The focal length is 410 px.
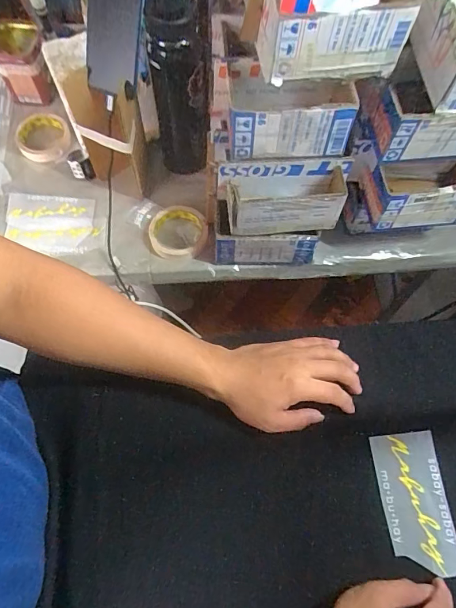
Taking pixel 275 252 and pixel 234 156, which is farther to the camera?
pixel 275 252

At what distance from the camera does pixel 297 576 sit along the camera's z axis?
0.38 meters

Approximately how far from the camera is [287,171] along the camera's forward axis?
585mm

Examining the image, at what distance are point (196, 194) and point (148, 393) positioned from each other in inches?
16.96

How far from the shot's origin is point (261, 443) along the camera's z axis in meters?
0.44

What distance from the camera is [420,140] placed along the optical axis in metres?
0.53

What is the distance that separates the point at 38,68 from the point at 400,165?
2.129 ft

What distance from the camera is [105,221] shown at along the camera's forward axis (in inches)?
28.05

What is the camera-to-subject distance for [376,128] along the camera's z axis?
572mm

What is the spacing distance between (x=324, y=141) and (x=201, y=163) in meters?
0.31

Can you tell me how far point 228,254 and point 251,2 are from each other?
0.31m

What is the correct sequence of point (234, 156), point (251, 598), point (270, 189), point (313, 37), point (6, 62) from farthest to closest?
1. point (6, 62)
2. point (270, 189)
3. point (234, 156)
4. point (313, 37)
5. point (251, 598)

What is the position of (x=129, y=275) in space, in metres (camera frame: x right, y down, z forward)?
(-0.161, -0.043, 0.680)

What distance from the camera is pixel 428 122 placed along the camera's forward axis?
1.667 feet

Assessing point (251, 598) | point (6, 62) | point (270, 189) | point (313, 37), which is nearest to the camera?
point (251, 598)

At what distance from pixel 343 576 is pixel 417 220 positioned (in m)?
0.49

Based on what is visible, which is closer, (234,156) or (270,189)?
(234,156)

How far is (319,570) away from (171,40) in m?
0.65

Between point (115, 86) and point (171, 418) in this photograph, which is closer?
point (171, 418)

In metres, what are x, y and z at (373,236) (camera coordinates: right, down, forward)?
(0.251, -0.111, 0.711)

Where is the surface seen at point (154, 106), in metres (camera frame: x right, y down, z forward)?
(-0.120, -0.319, 0.703)

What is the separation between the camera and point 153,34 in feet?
1.86

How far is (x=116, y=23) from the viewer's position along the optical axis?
0.56m
